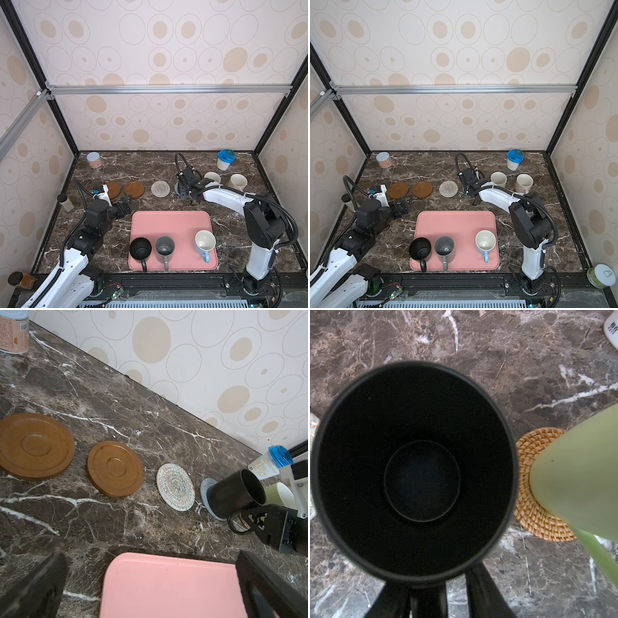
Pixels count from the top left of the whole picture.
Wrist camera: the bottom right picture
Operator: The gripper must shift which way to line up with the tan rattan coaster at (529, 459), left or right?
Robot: Looks like right.
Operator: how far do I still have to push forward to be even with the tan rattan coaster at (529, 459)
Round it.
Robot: Around 10 cm to go.
